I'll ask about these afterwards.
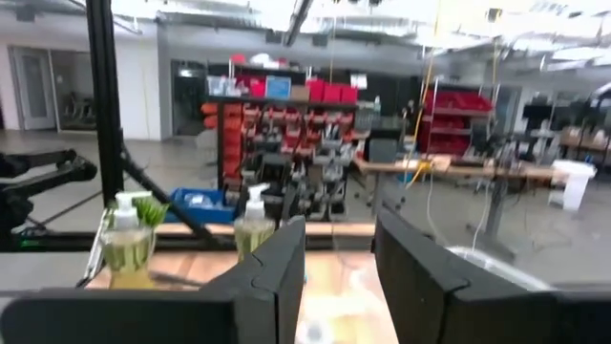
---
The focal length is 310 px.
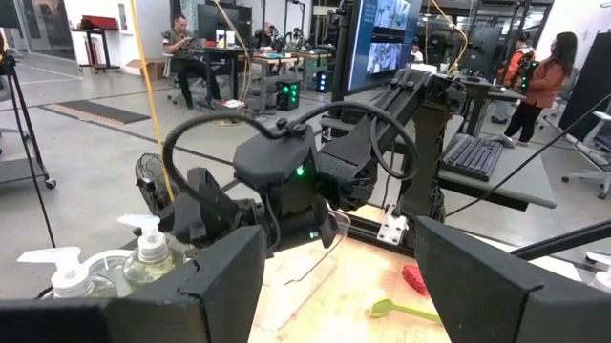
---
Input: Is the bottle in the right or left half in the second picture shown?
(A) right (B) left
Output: (B)
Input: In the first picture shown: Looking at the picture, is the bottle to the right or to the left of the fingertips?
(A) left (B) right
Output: (A)
